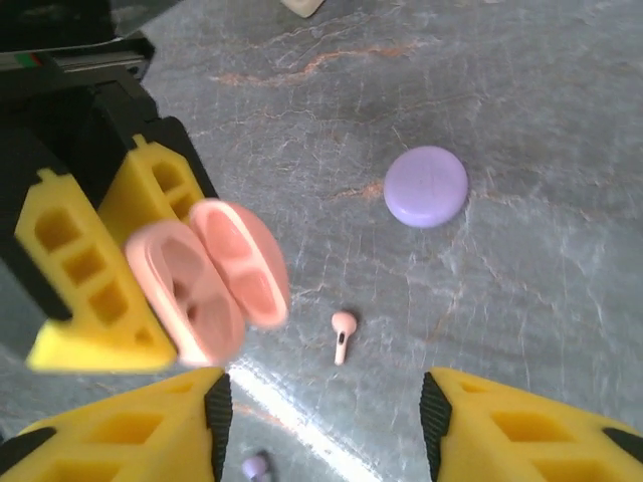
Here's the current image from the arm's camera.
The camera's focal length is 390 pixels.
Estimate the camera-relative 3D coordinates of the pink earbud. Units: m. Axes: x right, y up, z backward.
(0.012, -0.054, -0.245)
